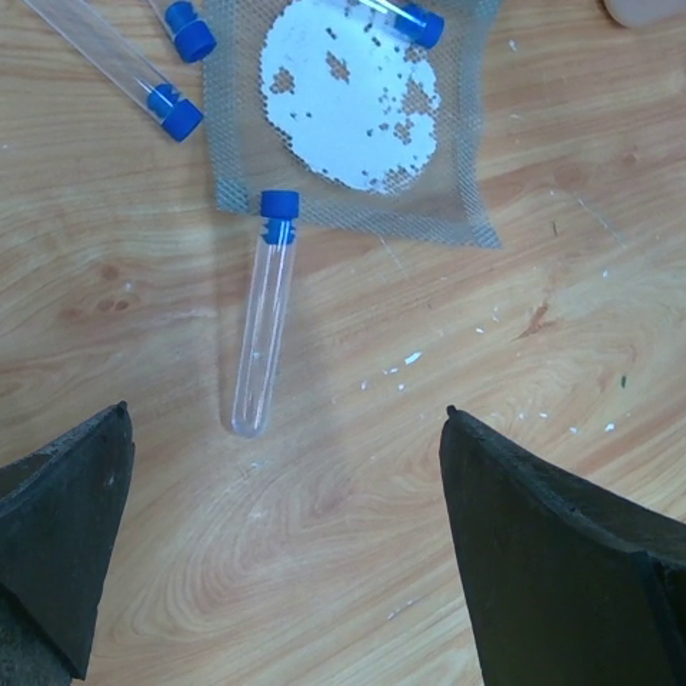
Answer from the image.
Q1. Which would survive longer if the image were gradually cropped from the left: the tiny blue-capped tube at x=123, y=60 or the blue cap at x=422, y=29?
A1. the blue cap

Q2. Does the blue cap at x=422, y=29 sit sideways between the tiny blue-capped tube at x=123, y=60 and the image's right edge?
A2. yes

